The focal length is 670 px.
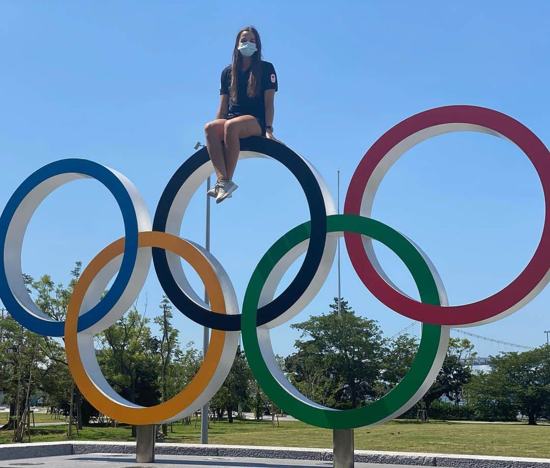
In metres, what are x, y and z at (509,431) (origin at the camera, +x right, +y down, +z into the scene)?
(10.69, 9.02, 30.59)

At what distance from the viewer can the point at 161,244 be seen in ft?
41.8

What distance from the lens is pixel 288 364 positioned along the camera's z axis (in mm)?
50406

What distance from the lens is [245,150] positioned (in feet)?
41.7

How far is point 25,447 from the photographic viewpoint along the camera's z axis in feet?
49.9

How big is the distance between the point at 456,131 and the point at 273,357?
5.09 metres

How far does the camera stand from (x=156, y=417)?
39.6 ft

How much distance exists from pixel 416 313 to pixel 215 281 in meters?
3.66

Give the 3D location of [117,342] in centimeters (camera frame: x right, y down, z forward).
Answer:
(-699, 481, 2978)

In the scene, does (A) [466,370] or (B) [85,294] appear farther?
(A) [466,370]

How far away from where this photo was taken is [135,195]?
1348cm

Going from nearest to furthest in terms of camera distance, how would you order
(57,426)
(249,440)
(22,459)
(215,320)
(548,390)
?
(215,320) → (22,459) → (249,440) → (57,426) → (548,390)

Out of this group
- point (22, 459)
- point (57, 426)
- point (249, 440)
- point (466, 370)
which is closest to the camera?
point (22, 459)

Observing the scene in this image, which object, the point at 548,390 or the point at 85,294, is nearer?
the point at 85,294

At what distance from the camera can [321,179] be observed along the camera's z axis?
12.0m

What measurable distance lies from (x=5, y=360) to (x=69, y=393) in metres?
3.30

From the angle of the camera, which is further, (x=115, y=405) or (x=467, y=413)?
(x=467, y=413)

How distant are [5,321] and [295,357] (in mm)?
26833

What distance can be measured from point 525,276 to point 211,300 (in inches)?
212

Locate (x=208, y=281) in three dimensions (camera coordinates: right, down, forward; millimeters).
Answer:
(-1222, 859, 12211)

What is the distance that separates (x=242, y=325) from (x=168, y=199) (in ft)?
9.86

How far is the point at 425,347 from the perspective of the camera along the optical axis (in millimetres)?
10594

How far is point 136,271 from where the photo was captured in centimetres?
1302
